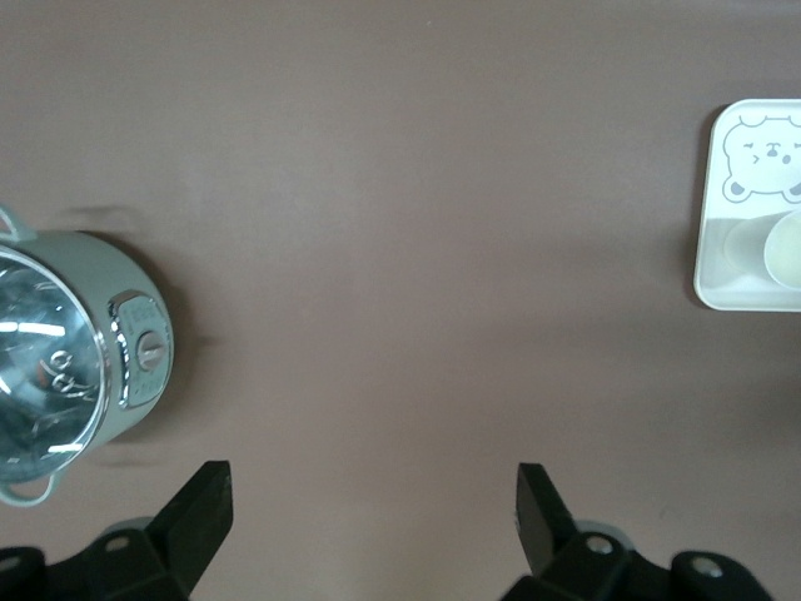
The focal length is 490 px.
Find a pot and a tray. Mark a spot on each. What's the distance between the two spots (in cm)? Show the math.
Pot: at (75, 364), depth ~ 51.5 cm
Tray: at (715, 264), depth ~ 53.2 cm
Offset in the image plane ~ 70.4 cm
Depth offset = 53.2 - 51.5 = 1.7 cm
Total distance = sqrt(offset in the image plane**2 + depth offset**2) = sqrt(70.4**2 + 1.7**2) = 70.4 cm
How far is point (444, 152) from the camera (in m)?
0.532
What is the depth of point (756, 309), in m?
0.532
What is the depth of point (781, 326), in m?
0.544
